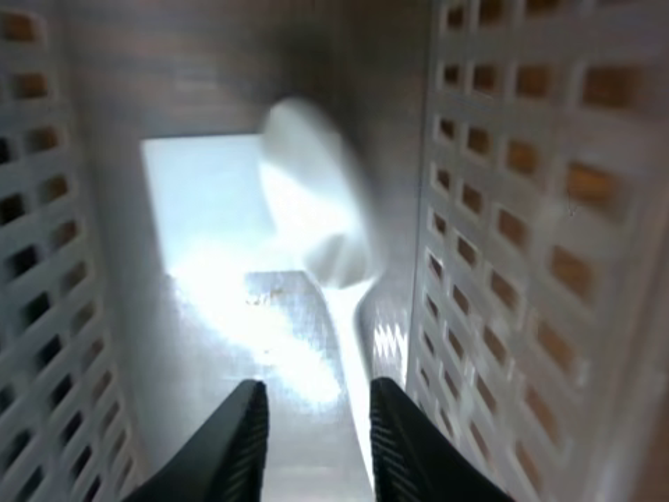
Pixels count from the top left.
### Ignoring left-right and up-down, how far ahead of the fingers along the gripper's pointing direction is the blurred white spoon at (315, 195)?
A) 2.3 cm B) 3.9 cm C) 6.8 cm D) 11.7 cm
C) 6.8 cm

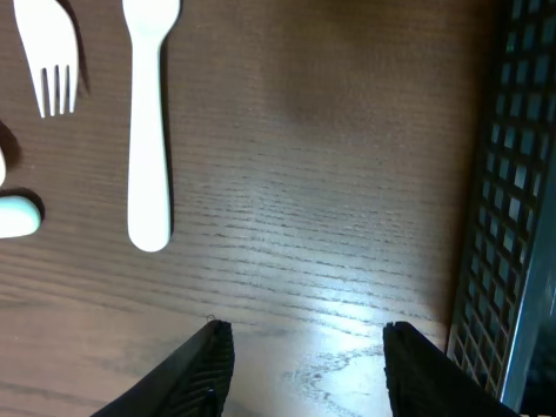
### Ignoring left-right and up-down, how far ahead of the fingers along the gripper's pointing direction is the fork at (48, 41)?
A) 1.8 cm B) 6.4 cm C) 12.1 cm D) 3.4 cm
C) 12.1 cm

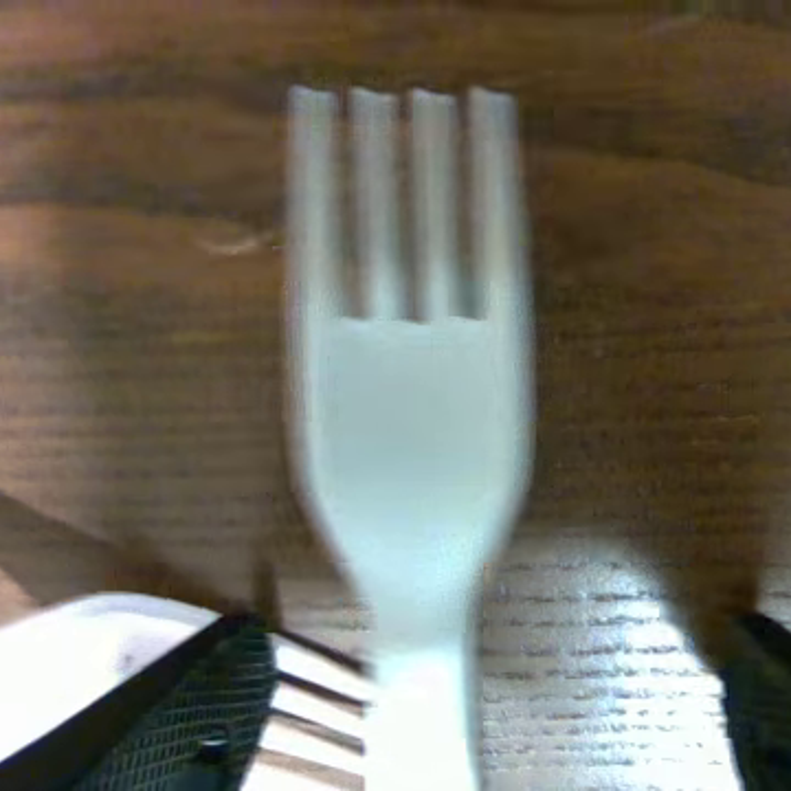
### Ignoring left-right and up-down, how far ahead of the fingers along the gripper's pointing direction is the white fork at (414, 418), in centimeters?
0.6 cm

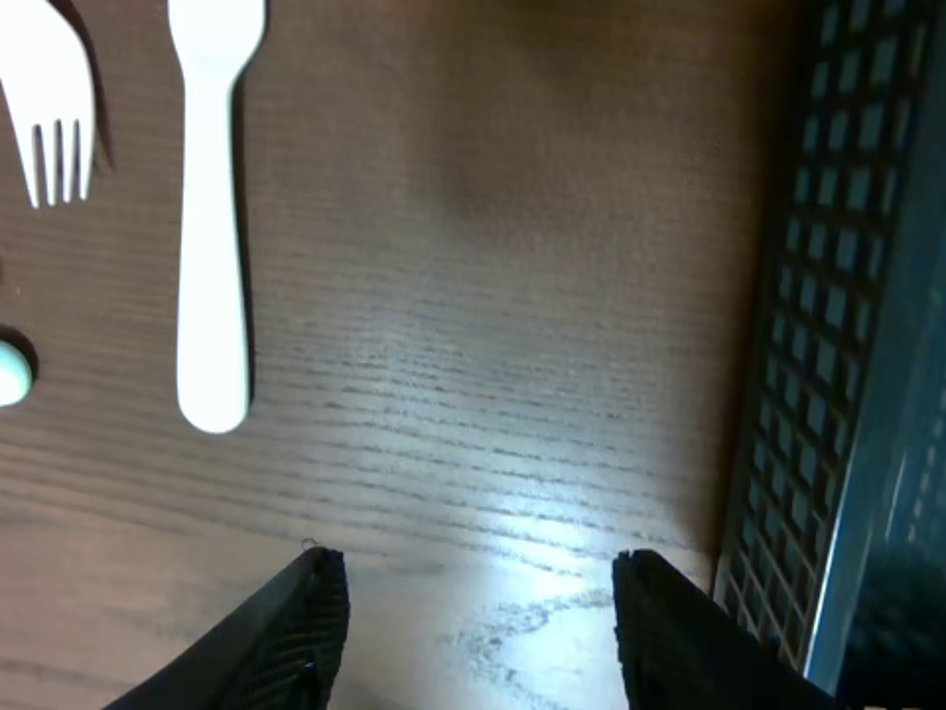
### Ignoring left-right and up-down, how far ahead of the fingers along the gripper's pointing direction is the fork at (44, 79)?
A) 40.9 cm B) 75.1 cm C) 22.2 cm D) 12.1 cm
D) 12.1 cm

